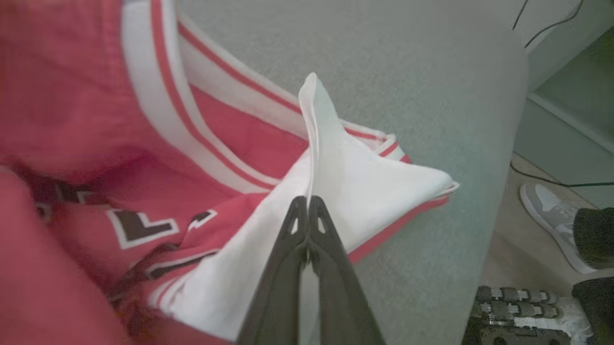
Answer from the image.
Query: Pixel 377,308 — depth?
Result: about 14.9 cm
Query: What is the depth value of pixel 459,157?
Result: about 21.8 cm
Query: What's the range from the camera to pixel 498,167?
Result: about 22.8 cm
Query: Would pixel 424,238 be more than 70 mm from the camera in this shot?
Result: yes
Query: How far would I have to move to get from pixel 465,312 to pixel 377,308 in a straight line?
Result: about 8.3 cm
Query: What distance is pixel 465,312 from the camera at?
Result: about 17.5 cm
